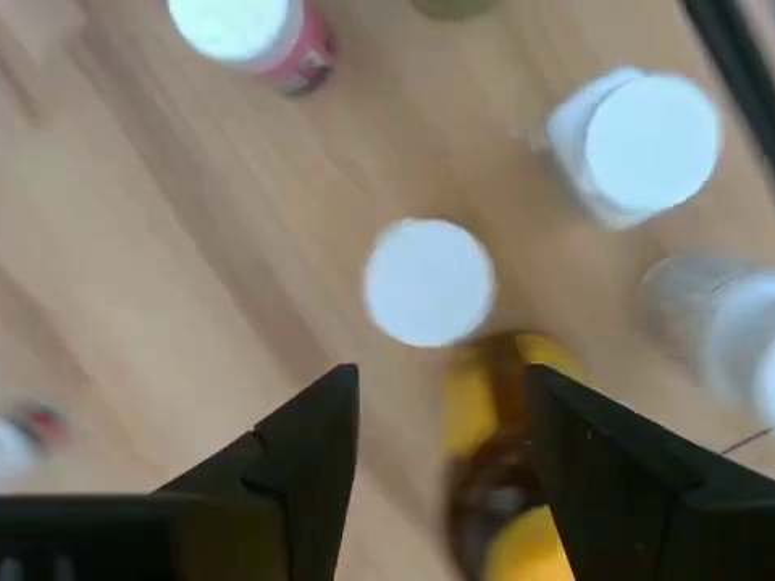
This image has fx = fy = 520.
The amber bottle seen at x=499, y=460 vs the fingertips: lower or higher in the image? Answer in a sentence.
In the image, the amber bottle seen at x=499, y=460 appears lower than the fingertips.
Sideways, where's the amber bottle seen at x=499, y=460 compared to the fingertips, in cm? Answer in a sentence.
Lining my fingers up with the amber bottle seen at x=499, y=460 takes a sideways move of 1.9 centimetres right.
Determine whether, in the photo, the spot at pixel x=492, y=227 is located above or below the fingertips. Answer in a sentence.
The spot at pixel x=492, y=227 appears above the fingertips in the photo.
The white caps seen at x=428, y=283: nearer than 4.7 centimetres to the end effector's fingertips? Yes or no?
No
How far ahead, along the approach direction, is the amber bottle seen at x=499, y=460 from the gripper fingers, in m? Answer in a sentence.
The fingertips would draw even with the amber bottle seen at x=499, y=460 after a forward move of 0.031 metres.
